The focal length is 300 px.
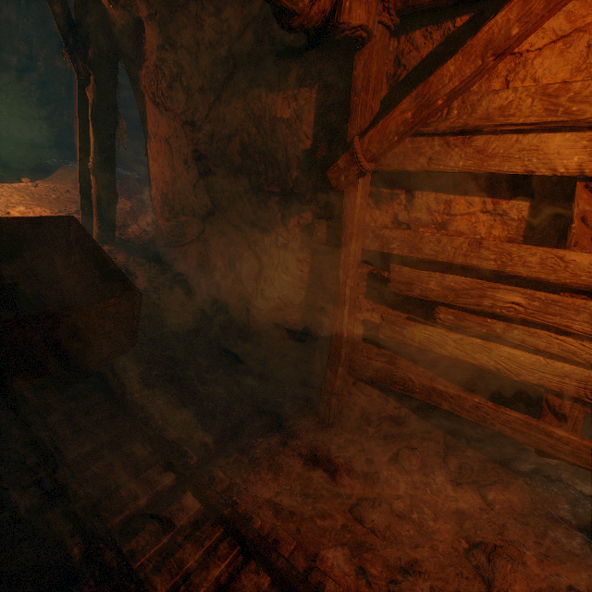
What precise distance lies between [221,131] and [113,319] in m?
2.54

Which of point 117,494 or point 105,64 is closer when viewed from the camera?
point 117,494

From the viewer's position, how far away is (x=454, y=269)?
2793 millimetres

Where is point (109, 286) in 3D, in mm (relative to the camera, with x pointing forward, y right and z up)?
(3045, -1917, 100)

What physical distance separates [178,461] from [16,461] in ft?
4.58

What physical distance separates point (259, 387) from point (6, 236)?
3.21 m

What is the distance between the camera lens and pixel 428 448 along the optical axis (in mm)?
3193

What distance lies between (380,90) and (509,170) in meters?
1.14

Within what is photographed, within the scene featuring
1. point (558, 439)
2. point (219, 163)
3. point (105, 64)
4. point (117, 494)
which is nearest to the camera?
point (558, 439)

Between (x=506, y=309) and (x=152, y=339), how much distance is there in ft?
13.9

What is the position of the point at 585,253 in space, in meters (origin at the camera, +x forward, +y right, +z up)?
(1.93, 1.88, 0.27)

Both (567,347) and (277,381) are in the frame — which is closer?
(567,347)

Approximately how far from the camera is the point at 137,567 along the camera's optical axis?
2.07 metres

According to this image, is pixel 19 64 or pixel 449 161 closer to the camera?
pixel 449 161

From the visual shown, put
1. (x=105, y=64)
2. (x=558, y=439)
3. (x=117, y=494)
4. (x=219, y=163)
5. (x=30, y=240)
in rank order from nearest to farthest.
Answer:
(x=558, y=439) < (x=117, y=494) < (x=30, y=240) < (x=219, y=163) < (x=105, y=64)

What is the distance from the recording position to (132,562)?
2.08 m

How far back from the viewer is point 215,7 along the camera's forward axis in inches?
126

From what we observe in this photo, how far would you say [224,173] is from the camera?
3.86m

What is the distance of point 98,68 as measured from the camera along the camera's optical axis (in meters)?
4.18

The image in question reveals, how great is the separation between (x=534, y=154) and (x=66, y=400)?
4.71 meters

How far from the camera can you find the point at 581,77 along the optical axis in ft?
6.43

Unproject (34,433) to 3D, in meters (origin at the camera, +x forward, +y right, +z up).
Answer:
(2.73, -2.41, -1.27)

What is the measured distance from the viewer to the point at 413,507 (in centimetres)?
272
